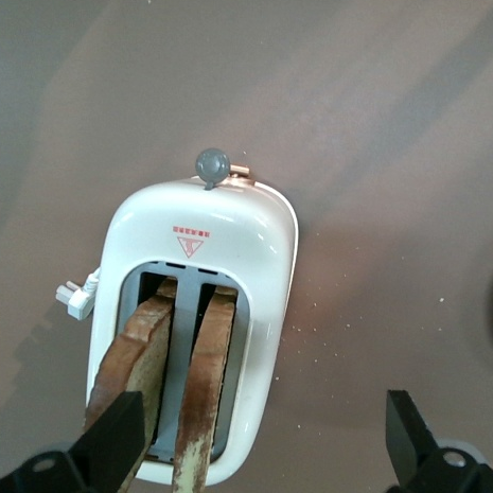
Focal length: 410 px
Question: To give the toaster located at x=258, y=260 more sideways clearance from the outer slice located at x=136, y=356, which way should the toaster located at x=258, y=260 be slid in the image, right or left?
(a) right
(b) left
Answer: (a) right

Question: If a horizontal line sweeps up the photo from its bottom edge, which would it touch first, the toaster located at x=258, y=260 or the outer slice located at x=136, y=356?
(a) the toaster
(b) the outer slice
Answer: (b) the outer slice

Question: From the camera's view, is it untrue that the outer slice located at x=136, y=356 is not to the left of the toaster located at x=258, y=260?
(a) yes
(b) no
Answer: (a) yes

